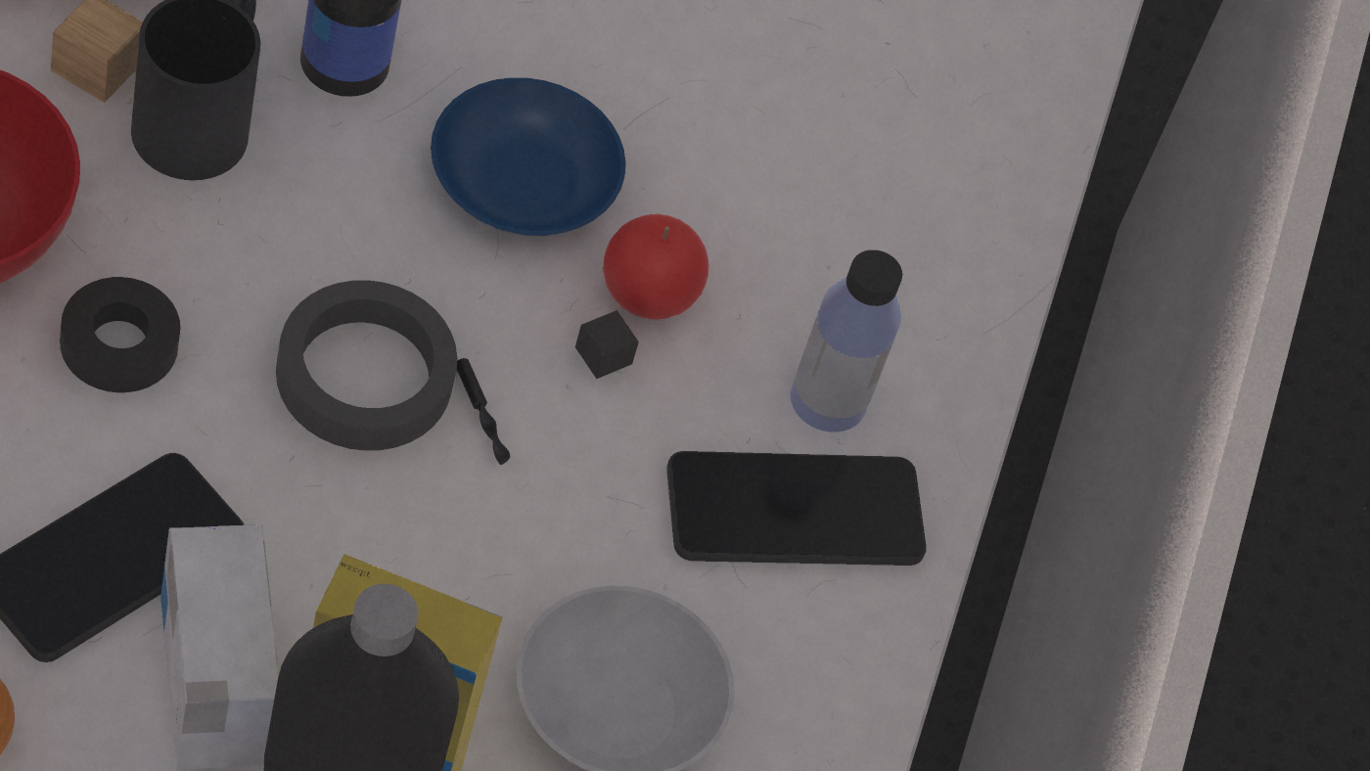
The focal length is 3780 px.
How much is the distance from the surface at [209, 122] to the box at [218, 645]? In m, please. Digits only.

0.36

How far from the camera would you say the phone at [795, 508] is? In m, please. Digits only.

2.19

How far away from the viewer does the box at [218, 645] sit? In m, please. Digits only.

2.00

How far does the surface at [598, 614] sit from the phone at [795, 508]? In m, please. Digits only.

0.15

